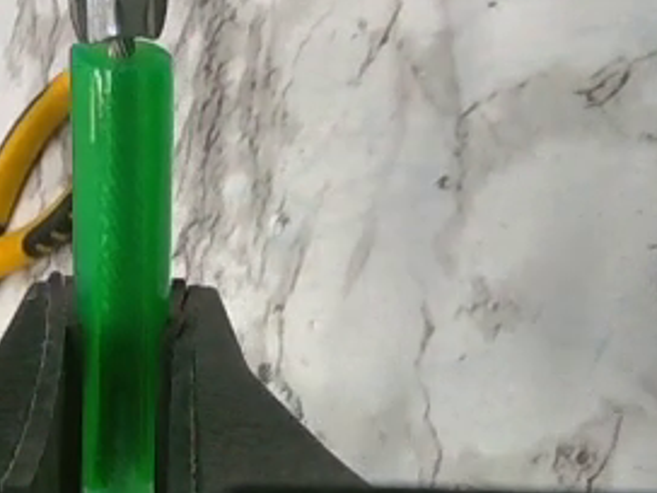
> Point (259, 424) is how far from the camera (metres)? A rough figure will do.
0.09
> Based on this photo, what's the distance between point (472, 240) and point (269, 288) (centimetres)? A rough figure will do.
7
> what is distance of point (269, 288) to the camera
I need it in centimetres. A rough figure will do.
29
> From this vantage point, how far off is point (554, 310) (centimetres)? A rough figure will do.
24
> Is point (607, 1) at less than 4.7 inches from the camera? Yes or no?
no
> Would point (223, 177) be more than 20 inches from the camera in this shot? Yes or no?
no
